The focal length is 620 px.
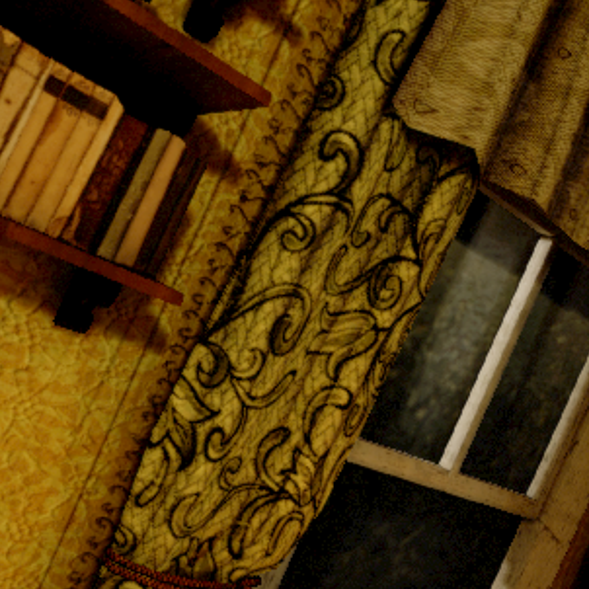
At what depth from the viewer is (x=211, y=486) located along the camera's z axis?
108 cm

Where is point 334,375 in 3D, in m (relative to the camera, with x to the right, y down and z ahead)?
(0.07, 0.15, 1.18)

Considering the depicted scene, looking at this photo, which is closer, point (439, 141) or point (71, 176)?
point (71, 176)

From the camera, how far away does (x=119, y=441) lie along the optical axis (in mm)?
1141

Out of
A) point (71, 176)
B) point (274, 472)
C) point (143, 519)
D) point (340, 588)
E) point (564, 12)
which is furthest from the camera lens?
point (340, 588)

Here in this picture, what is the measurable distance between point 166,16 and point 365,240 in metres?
0.53

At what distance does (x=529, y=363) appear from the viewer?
1.86m

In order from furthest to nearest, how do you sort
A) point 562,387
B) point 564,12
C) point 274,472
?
point 562,387 > point 564,12 > point 274,472

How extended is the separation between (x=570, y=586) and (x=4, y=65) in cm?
218

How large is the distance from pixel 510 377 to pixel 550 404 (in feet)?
0.72

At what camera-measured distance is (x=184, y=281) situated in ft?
3.76

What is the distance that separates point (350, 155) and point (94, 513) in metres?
0.81

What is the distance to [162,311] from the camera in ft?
3.72

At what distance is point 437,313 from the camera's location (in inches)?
63.7

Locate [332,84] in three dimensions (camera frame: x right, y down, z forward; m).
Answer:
(0.06, -0.36, 1.08)

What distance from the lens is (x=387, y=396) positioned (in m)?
1.58

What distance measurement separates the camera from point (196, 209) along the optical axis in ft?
3.71

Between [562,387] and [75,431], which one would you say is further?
[562,387]

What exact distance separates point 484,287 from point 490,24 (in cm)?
73

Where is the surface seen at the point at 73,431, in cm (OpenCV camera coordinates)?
(-40, 25, 108)

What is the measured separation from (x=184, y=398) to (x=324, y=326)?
0.97 ft

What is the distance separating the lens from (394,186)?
1190mm

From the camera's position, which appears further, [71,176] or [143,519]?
[143,519]
